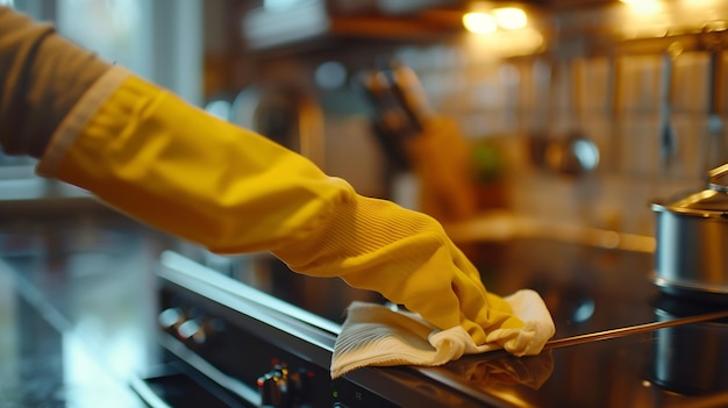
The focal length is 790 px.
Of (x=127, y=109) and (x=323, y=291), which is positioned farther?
(x=323, y=291)

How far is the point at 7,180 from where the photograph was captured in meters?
2.15

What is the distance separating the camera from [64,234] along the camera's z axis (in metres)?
2.04

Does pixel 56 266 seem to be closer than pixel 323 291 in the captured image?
No

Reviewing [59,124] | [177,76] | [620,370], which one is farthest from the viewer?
[177,76]

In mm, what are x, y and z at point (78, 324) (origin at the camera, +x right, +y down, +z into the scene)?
(-432, 183, 1196)

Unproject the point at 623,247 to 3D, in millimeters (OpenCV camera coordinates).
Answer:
(435, 72, 1321)

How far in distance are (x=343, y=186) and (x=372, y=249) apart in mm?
61

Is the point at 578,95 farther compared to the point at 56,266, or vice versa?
the point at 56,266

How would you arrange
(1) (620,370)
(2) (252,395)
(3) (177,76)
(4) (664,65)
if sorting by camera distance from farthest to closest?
(3) (177,76), (4) (664,65), (2) (252,395), (1) (620,370)

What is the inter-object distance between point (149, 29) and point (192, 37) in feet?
0.75

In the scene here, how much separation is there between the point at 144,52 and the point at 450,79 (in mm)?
1026

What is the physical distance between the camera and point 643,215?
1.31 m

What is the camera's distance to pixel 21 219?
213 cm

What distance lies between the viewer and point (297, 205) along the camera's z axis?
560 mm

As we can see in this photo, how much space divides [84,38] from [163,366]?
1.49 meters

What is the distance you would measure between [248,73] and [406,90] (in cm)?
54

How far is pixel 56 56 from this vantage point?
1.71ft

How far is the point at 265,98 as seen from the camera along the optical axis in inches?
76.7

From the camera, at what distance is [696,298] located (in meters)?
0.87

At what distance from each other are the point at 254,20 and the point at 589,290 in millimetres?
1170

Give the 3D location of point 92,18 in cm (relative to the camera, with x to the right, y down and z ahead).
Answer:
(-79, -54, 229)

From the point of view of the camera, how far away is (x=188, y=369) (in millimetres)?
1053
